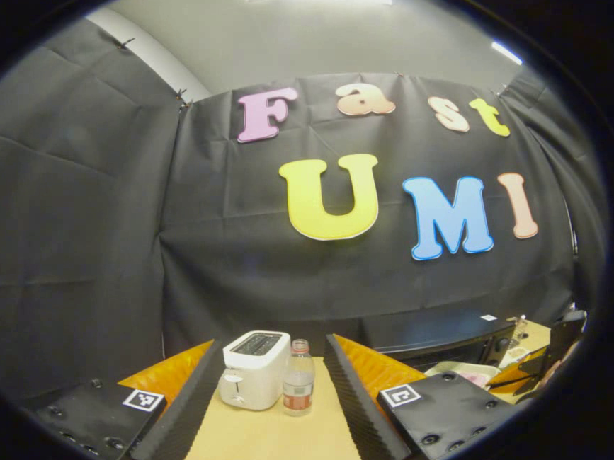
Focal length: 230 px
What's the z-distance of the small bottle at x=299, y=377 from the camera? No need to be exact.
34cm
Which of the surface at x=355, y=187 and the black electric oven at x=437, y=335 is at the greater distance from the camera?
the surface at x=355, y=187
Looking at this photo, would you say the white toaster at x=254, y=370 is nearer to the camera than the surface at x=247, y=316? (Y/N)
Y
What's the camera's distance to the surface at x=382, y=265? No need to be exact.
71cm
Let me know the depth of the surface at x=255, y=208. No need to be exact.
80cm
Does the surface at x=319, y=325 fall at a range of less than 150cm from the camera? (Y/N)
Y
